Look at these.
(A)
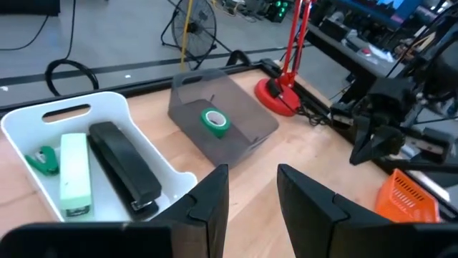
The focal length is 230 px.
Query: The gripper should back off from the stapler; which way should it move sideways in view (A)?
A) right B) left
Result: A
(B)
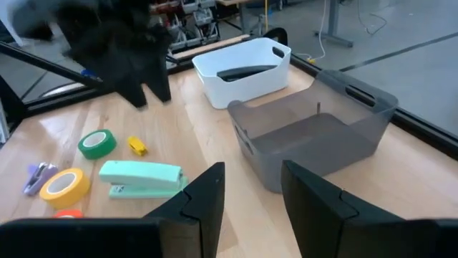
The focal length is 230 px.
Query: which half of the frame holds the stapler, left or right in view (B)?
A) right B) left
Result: B
